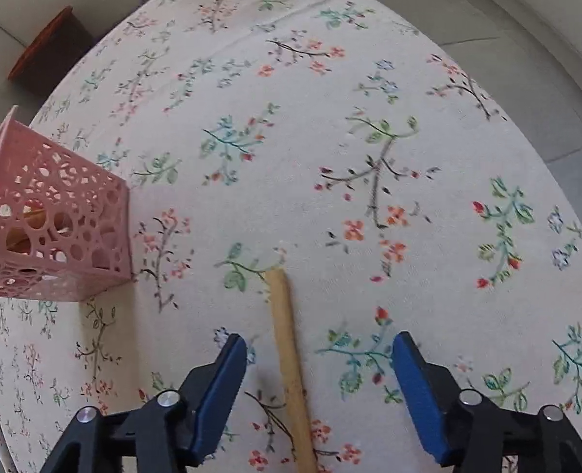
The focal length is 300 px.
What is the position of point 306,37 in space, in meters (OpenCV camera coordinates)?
(0.007, -0.135, 0.169)

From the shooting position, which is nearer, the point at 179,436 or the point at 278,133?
the point at 179,436

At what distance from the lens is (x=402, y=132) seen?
13.4 centimetres

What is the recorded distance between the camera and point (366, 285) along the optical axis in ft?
0.398

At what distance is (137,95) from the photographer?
7.96 inches

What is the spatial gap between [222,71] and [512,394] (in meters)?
0.249

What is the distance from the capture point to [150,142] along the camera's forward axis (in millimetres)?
180

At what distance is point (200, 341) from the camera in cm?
13.6

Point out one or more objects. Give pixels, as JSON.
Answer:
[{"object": "basket", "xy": [48, 221]}]

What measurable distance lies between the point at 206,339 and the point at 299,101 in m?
0.133

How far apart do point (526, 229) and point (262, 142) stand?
0.454 ft

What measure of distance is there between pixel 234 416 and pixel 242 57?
21.7 centimetres

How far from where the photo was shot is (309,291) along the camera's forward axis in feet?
0.417

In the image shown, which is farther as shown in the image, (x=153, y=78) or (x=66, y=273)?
(x=153, y=78)

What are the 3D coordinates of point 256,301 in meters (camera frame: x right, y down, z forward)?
(-0.016, 0.029, 0.132)

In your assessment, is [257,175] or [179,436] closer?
[179,436]

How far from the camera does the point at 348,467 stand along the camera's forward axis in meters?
0.102

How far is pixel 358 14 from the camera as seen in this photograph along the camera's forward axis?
16.5 centimetres
